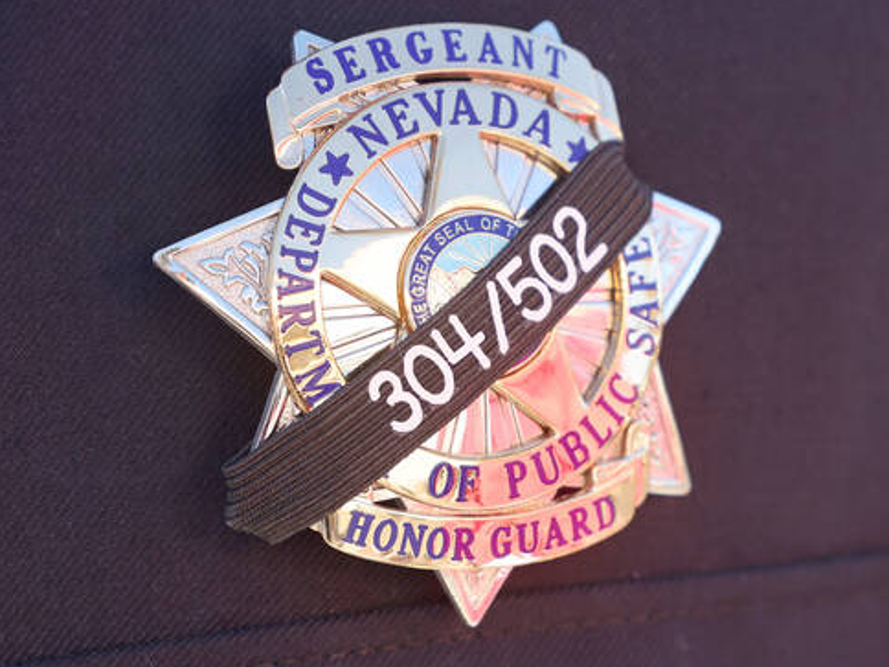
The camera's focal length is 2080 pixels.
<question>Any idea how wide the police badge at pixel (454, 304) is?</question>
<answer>7.6 centimetres</answer>
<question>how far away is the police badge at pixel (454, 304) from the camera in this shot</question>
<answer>25.8 centimetres</answer>
